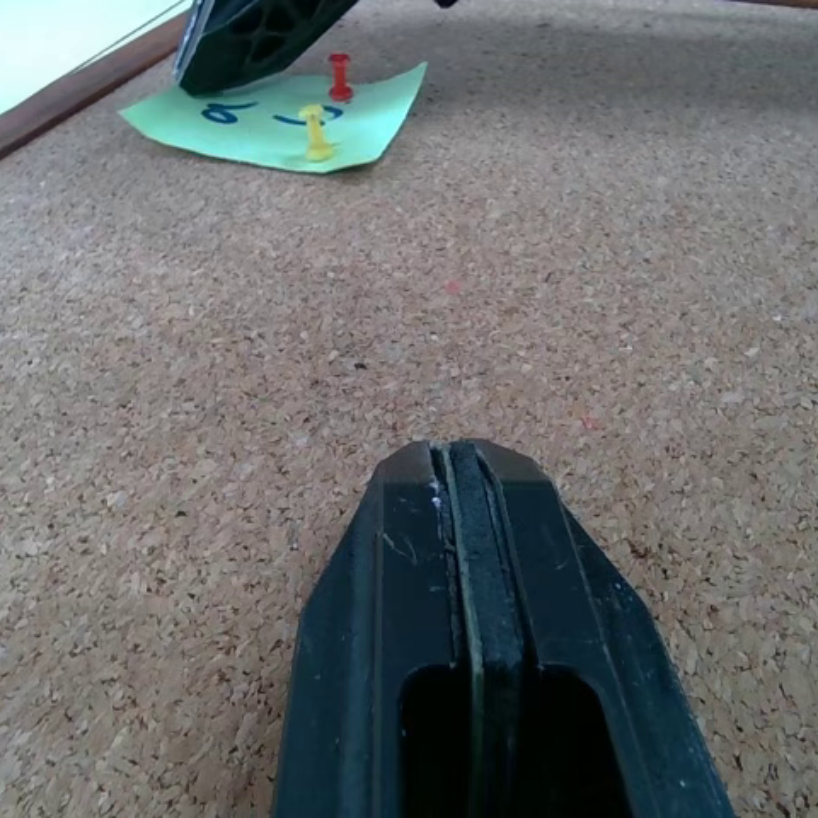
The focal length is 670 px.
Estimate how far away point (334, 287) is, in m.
0.145
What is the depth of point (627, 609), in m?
0.067
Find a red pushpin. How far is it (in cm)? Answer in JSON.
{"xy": [343, 92], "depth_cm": 20.4}
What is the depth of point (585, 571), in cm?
7.1
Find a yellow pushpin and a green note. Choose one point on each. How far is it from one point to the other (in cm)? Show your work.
Yellow pushpin: pixel (321, 149), depth ≈ 18.1 cm
Green note: pixel (253, 126), depth ≈ 19.2 cm
Difference in the image plane ≈ 2.3 cm
Depth difference = 19.2 - 18.1 = 1.1 cm
Distance = sqrt(difference in the image plane^2 + depth difference^2) = sqrt(2.3^2 + 1.1^2) = 2.5 cm
